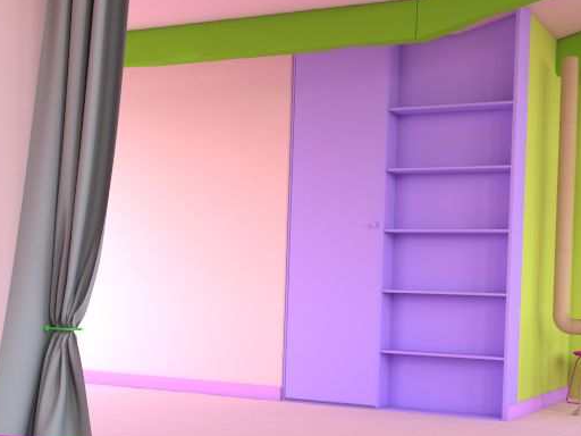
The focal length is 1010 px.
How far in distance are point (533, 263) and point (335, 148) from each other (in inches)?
71.7

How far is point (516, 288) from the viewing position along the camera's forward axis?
7.56 meters

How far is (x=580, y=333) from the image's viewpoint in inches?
311

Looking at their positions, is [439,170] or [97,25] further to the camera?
[439,170]

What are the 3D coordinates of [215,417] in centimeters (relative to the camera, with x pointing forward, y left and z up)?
(696, 53, -139)

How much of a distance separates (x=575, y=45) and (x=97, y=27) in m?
5.96

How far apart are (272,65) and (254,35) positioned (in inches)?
33.2

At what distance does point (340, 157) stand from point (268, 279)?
3.84 feet

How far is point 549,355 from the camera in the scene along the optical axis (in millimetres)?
8588

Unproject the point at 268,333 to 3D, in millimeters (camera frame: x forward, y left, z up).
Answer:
(8255, 183, -950)

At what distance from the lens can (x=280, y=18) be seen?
7509 mm

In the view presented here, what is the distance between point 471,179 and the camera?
7834mm

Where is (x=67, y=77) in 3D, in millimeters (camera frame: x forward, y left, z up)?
(3586, 790, 494)

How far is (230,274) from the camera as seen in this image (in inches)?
333

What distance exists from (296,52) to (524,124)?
70.8 inches

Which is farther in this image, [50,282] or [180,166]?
[180,166]

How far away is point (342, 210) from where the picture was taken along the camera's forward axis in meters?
8.02

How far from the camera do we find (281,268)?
8.25 m

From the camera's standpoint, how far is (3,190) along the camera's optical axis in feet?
11.2

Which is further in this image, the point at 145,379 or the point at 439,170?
the point at 145,379

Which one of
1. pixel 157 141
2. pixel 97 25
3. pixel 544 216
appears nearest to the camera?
pixel 97 25

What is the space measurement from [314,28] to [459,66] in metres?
1.28

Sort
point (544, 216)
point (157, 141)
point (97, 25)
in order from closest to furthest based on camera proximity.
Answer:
point (97, 25) < point (544, 216) < point (157, 141)
